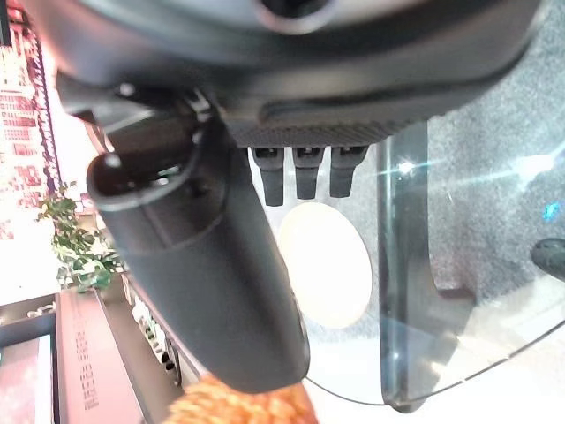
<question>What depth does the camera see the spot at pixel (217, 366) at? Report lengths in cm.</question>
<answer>8.1 centimetres.</answer>
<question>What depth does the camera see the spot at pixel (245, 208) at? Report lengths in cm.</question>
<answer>6.3 centimetres.</answer>
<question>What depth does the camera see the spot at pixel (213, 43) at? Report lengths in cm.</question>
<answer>3.8 centimetres.</answer>
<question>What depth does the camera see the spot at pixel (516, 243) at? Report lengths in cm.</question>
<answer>58.3 centimetres.</answer>
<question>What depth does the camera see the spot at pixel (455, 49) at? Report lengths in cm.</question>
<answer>4.1 centimetres.</answer>
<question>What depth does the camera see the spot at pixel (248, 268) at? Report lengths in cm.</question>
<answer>6.6 centimetres.</answer>
